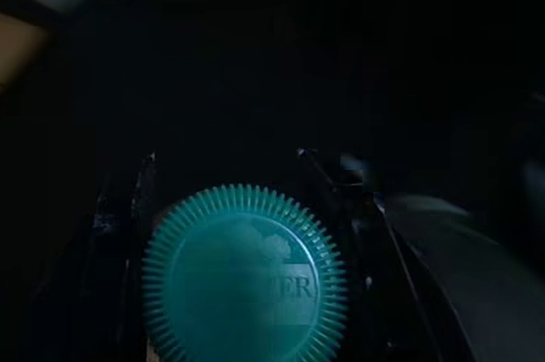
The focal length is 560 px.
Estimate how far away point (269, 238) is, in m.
0.08
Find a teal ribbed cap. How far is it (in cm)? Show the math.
Pixel: (244, 294)
Edge pixels: (144, 291), (346, 300)
Size in pixels = √((346 - 144)² + (300 - 291)²) = 202 px
Physical size ≈ 2.7 cm
Depth = focal length · physical size / size in pixels = 560 · 2.7 / 202 = 7.5 cm
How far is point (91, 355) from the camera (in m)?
0.07
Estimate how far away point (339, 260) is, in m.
0.08
